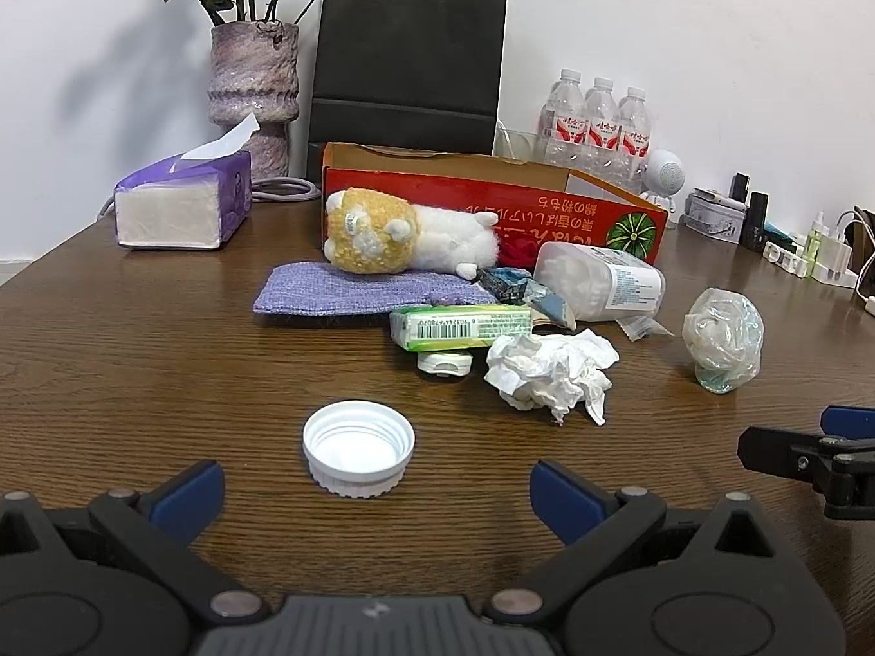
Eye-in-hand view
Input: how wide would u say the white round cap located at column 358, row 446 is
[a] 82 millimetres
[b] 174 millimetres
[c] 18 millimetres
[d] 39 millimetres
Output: [d] 39 millimetres
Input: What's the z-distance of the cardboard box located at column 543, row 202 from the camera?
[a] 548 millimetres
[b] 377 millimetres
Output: [b] 377 millimetres
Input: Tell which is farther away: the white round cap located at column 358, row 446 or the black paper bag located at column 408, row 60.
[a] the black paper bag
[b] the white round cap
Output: [a] the black paper bag
